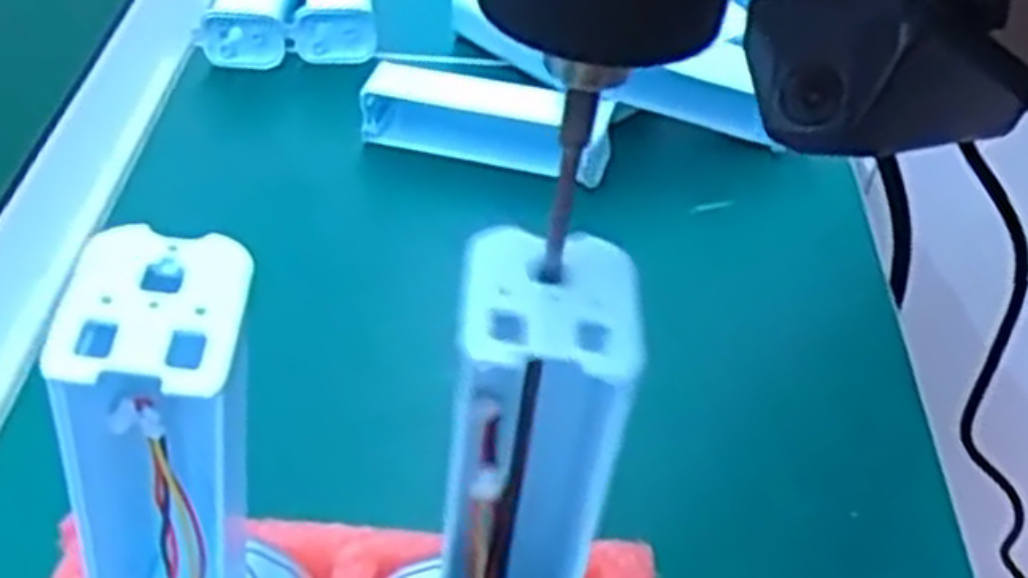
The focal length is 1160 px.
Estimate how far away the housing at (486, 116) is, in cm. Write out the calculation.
Opposite edges: (360, 98), (610, 147)
Physical span ≈ 10.4 cm
Span in the image = √((610 - 360)² + (147 - 98)²) = 255 px
Distance = focal length · physical span / span in the image = 1160 · 10.4 / 255 = 47.3 cm
